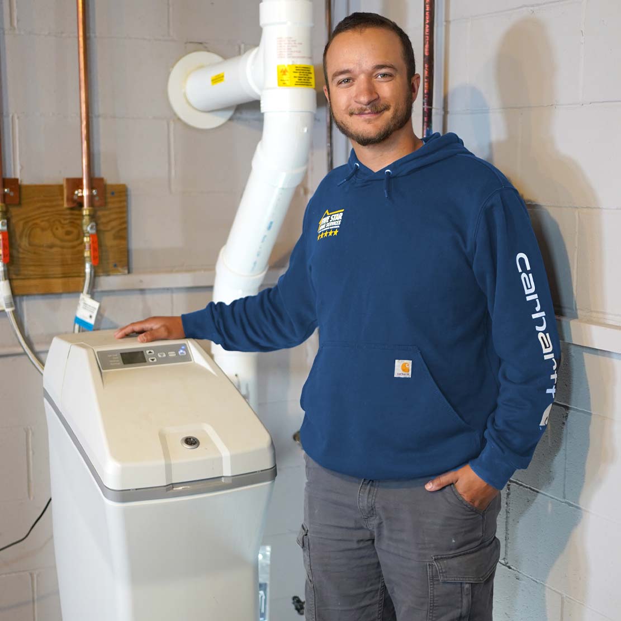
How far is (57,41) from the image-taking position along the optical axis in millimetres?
1882

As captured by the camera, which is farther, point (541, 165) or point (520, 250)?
point (541, 165)

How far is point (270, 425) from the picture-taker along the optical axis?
2236 millimetres

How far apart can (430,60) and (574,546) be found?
1042 millimetres

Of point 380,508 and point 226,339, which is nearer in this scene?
point 380,508

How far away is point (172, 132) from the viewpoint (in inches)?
80.2

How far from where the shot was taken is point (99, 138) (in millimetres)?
1957

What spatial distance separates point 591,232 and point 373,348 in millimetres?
440

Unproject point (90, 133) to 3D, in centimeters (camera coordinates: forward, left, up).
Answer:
(192, 54, 43)

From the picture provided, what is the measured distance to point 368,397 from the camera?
134 centimetres

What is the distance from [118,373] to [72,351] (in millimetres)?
129

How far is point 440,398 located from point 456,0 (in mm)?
884

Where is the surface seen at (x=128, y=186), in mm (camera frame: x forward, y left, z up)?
(2012, 469, 318)

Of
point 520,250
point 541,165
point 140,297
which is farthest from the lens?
point 140,297

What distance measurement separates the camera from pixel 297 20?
166 cm

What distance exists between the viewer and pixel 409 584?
4.35 feet

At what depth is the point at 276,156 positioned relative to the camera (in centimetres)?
175

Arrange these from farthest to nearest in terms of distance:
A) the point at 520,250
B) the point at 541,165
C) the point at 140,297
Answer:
the point at 140,297, the point at 541,165, the point at 520,250

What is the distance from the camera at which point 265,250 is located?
1.91 metres

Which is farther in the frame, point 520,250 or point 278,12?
point 278,12

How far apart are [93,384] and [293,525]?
1.08 meters

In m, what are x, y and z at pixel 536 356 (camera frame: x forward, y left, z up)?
(1.22, -0.35, -0.07)

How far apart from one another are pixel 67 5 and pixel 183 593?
1378mm
